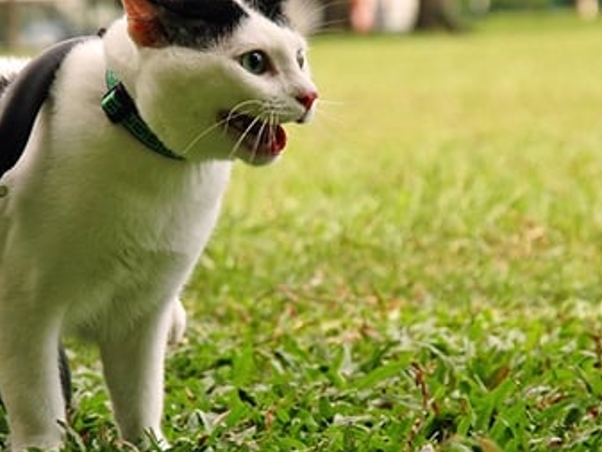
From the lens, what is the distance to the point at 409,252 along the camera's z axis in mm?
6177

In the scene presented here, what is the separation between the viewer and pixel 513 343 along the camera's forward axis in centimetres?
459

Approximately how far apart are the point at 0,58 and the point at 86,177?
66cm

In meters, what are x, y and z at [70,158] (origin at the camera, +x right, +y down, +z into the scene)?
(-0.41, -0.12, 3.17)

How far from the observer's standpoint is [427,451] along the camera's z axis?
11.4 feet

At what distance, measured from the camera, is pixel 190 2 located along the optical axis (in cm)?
301

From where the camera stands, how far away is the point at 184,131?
10.0ft

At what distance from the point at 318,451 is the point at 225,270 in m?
2.38

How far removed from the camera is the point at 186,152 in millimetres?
3081

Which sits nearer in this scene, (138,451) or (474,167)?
(138,451)

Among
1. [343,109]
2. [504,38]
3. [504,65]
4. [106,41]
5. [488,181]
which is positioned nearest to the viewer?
[106,41]

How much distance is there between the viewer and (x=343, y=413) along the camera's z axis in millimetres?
3938

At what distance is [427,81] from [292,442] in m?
14.7

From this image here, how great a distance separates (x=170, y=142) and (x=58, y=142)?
0.81 feet

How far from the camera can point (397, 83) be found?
1812 centimetres

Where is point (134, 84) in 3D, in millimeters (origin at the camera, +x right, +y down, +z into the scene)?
(-290, -246, 3070)

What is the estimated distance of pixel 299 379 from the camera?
432 cm

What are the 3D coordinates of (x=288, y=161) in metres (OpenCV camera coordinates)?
(-0.07, -0.35, 9.68)

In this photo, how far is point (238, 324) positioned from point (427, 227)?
165 centimetres

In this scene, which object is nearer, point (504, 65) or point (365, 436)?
point (365, 436)

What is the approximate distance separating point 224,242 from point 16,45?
1308 inches

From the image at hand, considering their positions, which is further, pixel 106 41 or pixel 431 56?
pixel 431 56

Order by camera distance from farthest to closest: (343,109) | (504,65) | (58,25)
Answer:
(58,25), (504,65), (343,109)
